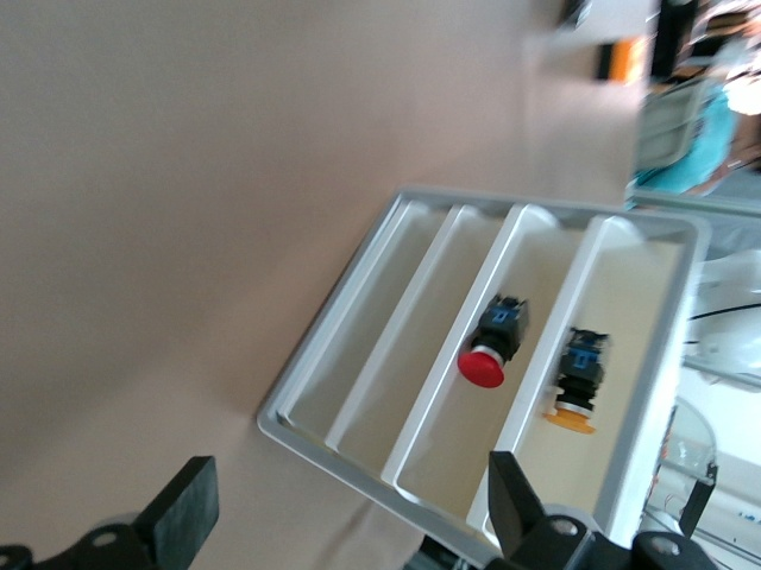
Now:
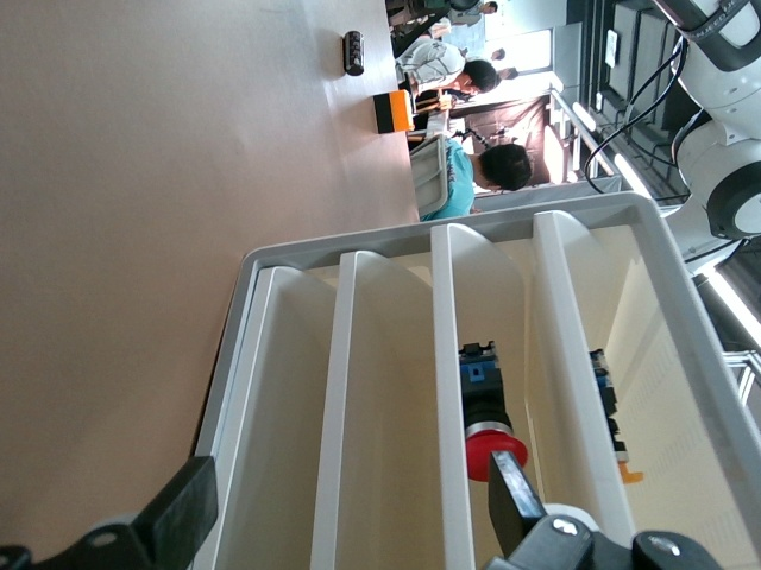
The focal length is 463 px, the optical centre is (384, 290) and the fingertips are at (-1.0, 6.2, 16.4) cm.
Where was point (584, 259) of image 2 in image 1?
[624, 262]
